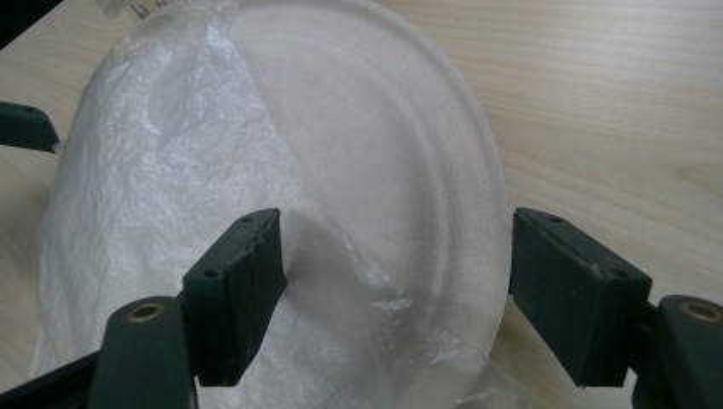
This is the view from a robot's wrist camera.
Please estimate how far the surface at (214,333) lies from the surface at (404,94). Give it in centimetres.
about 11.8 centimetres
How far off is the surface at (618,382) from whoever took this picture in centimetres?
about 7.0 centimetres
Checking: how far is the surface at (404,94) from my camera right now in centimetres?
about 15.2 centimetres
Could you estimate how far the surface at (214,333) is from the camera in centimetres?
about 6.9 centimetres
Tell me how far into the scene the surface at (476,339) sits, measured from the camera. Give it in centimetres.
about 9.7 centimetres
